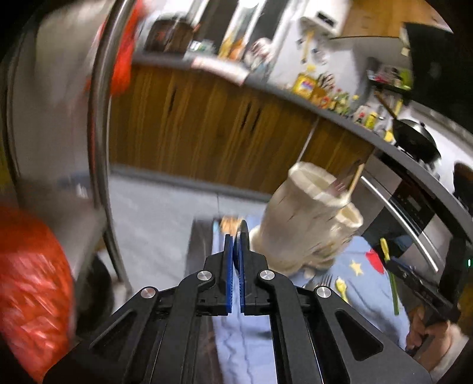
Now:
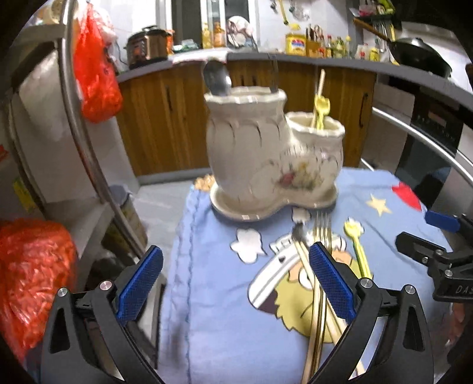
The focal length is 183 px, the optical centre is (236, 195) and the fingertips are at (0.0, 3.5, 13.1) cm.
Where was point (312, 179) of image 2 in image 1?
[331, 252]
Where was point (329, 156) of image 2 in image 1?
[348, 240]
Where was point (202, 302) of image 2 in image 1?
[255, 343]
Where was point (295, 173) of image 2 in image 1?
[323, 248]
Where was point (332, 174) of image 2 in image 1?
[343, 250]
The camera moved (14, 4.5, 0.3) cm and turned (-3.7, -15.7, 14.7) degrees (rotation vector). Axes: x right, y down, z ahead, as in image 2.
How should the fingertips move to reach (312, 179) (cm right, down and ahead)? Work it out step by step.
Same point in image 1: (331, 252)
Lens distortion: too large to triangulate
Depth by eye ≈ 19.9 cm
Right of the camera ≈ 8.8 cm
Down from the camera ≈ -1.9 cm
Offset = (right, down, depth) - fingertips = (8.8, -1.9, 19.9) - (0.0, 3.5, 13.1) = (8.8, -5.4, 6.8) cm
Between the fingers? no
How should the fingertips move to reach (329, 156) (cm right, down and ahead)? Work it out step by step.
Same point in image 1: (348, 240)
Lens distortion: too large to triangulate
Depth by eye ≈ 18.2 cm
Right of the camera ≈ 10.3 cm
Down from the camera ≈ -4.4 cm
Offset = (right, down, depth) - fingertips = (10.3, -4.4, 18.2) - (0.0, 3.5, 13.1) = (10.3, -7.9, 5.1) cm
Between the fingers? no
